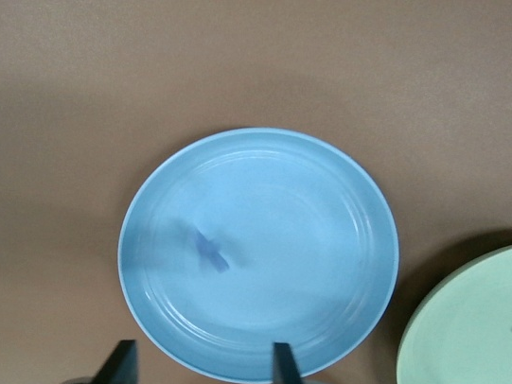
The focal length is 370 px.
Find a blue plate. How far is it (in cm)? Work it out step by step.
Pixel: (258, 241)
Endpoints: (121, 283), (393, 226)
Apparent size = √((393 − 121)² + (283 − 226)²) = 278 px
True size ≈ 19.3 cm
Distance = focal length × true size ÷ apparent size = 370 × 19.3 ÷ 278 = 25.7 cm
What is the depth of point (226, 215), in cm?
26.9
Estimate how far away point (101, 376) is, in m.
0.12
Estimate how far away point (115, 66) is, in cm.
24.4
